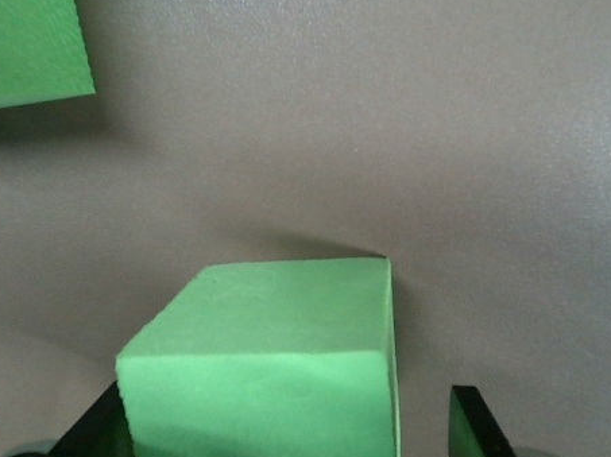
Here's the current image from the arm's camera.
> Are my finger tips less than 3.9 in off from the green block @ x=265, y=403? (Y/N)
Y.
